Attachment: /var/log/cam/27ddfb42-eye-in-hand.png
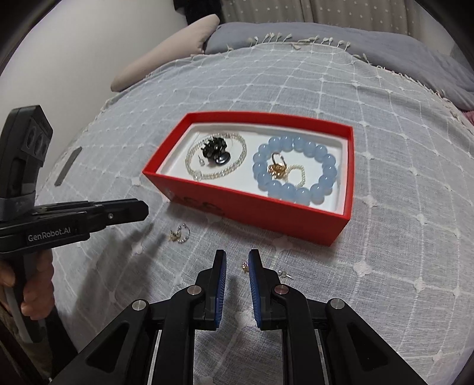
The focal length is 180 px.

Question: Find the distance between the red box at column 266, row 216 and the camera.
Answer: Roughly 5.3 inches.

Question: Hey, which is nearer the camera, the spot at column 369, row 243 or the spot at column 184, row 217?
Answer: The spot at column 369, row 243.

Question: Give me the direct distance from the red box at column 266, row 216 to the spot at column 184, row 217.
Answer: Roughly 3.7 inches.

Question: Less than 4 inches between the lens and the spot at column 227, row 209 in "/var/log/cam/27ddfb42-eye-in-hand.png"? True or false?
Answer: False.

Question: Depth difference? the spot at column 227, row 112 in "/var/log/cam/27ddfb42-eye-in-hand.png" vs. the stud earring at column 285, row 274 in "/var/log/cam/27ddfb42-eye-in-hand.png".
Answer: Roughly 1.3 inches.

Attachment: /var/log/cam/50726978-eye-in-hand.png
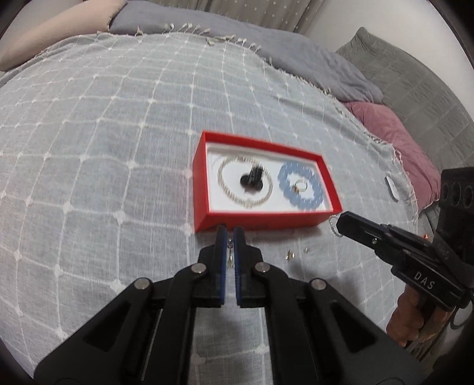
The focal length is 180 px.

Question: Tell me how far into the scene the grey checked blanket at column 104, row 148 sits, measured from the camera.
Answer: Roughly 7.6 inches.

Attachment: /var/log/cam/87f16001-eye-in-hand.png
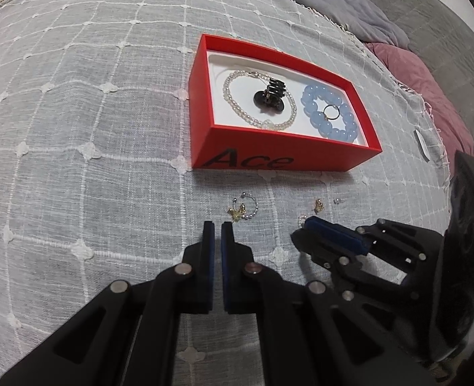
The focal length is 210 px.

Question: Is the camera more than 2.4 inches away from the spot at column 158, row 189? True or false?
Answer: True.

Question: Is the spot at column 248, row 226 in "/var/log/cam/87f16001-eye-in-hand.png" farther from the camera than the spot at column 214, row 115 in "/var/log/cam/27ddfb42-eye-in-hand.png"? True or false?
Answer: False.

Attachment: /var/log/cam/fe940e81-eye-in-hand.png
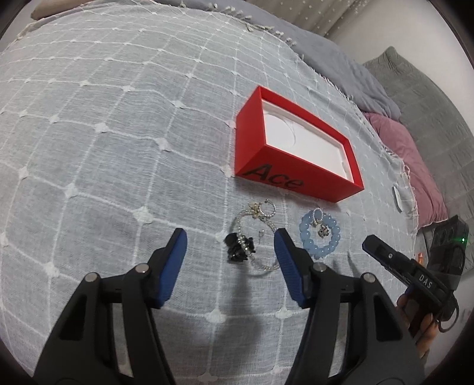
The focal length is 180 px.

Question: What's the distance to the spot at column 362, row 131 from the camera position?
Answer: Roughly 18.1 inches.

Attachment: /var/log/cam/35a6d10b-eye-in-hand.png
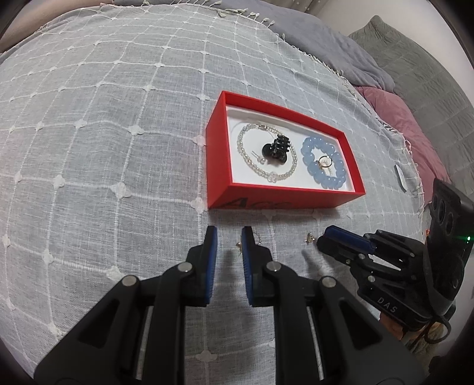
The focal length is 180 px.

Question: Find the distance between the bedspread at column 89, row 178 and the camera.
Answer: Roughly 5.1 inches.

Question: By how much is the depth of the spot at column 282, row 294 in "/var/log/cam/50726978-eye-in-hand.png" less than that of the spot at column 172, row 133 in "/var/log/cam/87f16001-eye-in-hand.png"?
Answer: 3.6 inches.

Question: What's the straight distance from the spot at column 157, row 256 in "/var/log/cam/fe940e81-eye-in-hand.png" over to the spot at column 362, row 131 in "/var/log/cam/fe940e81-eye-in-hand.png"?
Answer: Roughly 25.3 inches.

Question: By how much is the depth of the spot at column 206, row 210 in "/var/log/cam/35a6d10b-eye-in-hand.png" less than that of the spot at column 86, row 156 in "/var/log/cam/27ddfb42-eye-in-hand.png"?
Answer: 8.8 inches.

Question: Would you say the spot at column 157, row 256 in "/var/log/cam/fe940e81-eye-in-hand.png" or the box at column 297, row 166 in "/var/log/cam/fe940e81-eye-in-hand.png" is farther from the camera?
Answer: The box at column 297, row 166 in "/var/log/cam/fe940e81-eye-in-hand.png".

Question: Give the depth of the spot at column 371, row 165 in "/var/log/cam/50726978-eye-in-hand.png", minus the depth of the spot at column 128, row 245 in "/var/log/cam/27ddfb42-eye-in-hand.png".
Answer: 10.9 inches.

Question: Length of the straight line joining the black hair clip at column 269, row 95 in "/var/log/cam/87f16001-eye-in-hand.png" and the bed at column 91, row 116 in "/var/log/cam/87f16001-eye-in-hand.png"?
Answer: Roughly 5.6 inches.

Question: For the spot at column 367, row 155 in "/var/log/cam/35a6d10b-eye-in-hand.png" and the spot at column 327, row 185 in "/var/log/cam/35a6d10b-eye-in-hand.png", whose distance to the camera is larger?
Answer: The spot at column 367, row 155 in "/var/log/cam/35a6d10b-eye-in-hand.png".

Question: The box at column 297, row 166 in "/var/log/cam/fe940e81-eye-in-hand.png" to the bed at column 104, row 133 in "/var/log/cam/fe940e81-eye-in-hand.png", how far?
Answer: Roughly 7.6 inches.

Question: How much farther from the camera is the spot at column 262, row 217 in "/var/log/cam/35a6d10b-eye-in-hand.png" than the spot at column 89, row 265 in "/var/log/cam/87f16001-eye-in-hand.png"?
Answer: 3.0 inches.

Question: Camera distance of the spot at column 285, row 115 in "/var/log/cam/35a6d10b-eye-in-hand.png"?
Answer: Roughly 7.2 inches.

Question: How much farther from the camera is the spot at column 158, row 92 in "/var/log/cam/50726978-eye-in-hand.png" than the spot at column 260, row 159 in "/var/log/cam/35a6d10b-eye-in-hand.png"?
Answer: 4.8 inches.

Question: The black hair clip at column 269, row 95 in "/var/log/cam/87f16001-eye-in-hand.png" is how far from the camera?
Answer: Roughly 5.5 inches.

